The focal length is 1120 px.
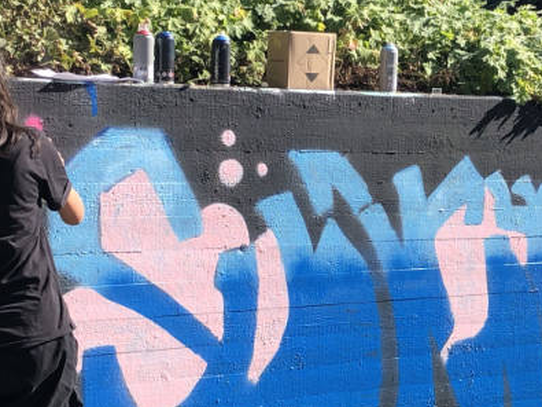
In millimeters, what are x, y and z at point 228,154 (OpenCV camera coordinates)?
(-177, -204, 4726)

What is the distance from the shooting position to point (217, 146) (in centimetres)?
469

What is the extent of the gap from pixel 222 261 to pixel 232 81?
97 centimetres

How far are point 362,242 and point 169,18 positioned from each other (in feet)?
4.47

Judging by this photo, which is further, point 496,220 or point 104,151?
point 496,220

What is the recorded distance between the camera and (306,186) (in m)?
4.94

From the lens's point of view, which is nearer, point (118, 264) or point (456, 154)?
point (118, 264)

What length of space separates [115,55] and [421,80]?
169 centimetres

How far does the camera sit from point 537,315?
5.67m

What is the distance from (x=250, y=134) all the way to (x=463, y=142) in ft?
3.98

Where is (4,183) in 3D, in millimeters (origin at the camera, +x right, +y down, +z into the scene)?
(-777, -58, 3359)

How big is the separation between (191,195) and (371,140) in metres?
0.95

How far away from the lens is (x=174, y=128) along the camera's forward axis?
4567mm

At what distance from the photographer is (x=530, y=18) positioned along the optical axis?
6.85 m

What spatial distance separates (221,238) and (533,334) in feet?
6.14

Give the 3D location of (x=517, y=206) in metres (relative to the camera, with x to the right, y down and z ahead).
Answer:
(1.25, 0.02, 5.61)

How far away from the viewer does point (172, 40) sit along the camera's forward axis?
15.4 feet

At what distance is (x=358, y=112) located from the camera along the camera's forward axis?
5069 millimetres

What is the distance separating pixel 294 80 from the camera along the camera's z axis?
4.97m

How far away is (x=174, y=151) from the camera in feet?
15.0
